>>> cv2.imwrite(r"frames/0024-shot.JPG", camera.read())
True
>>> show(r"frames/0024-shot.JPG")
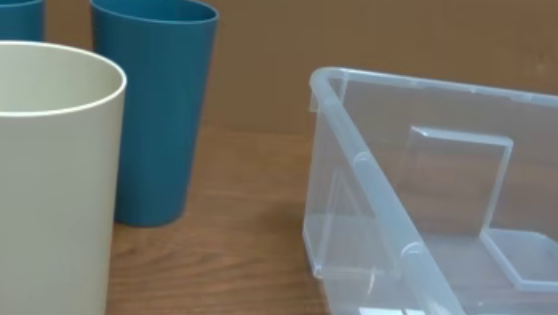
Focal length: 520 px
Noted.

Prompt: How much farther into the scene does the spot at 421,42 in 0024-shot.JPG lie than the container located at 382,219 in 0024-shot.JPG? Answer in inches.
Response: about 14.2 inches

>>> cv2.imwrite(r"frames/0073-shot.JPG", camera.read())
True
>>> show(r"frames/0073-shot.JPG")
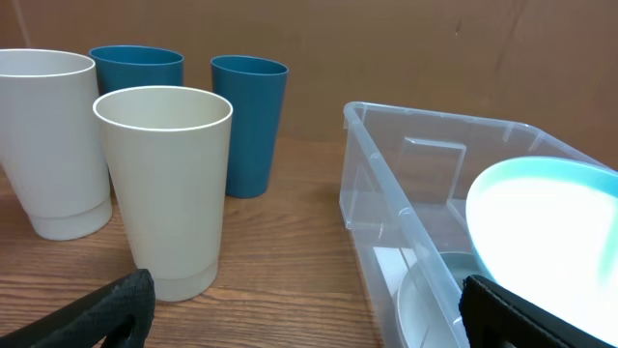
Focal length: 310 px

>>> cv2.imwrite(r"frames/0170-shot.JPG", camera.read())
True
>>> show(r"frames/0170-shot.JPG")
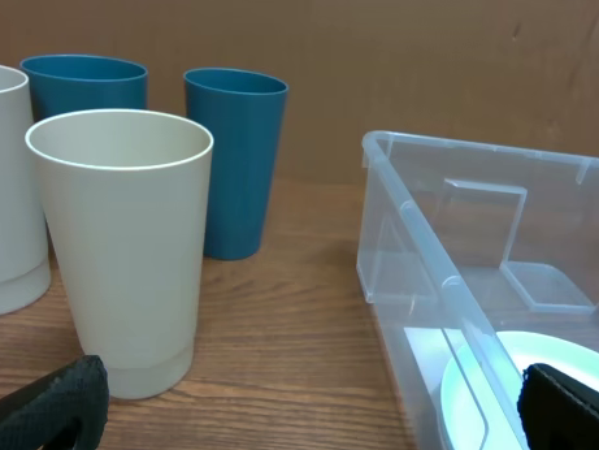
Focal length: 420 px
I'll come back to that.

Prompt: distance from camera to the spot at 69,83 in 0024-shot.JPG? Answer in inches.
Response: about 10.0 inches

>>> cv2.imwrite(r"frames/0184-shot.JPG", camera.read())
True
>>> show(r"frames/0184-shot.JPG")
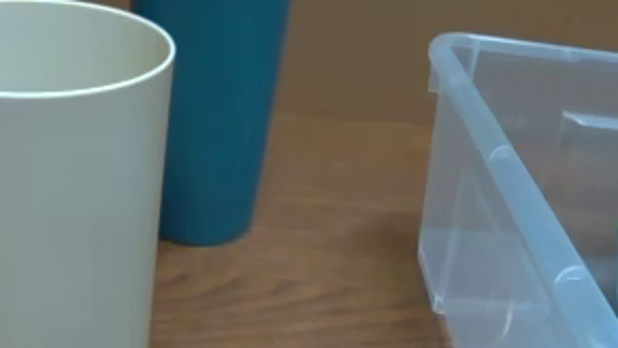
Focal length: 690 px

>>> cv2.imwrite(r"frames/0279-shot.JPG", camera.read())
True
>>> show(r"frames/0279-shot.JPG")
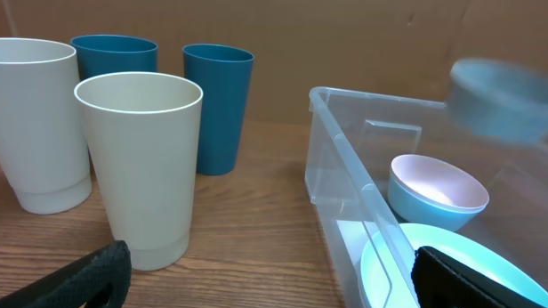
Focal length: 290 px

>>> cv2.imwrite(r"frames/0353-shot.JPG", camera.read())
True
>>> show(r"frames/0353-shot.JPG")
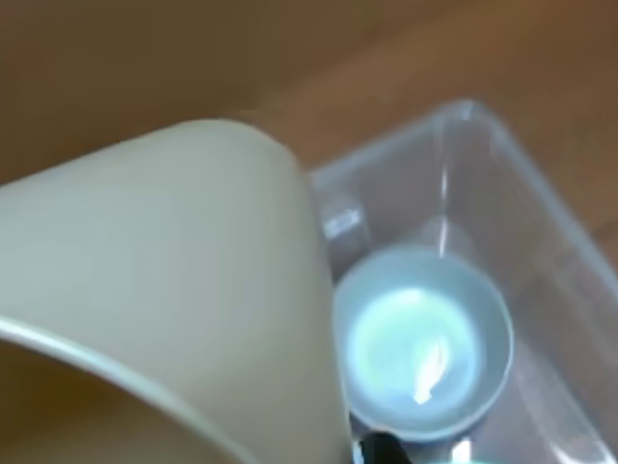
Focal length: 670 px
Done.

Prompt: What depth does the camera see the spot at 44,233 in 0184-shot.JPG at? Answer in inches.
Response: about 8.5 inches

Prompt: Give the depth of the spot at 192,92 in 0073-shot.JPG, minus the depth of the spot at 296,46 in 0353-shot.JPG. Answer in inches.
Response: -12.7 inches

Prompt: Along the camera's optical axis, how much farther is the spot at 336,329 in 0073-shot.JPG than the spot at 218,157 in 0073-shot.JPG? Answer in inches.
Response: about 1.7 inches

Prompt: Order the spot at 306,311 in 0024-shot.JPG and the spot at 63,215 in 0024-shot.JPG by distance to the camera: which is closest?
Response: the spot at 63,215 in 0024-shot.JPG

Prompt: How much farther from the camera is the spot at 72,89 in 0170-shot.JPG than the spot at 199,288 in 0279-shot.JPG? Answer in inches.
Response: 1.7 inches

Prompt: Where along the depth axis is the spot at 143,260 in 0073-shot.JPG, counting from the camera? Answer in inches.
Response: about 9.8 inches

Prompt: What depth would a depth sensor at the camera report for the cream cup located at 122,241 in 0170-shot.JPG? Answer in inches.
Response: about 8.3 inches

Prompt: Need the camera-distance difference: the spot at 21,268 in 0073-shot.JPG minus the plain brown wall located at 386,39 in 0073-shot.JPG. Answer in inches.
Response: about -10.2 inches

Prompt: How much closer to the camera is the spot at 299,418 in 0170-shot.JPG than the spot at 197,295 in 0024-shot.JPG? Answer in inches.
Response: 2.9 inches

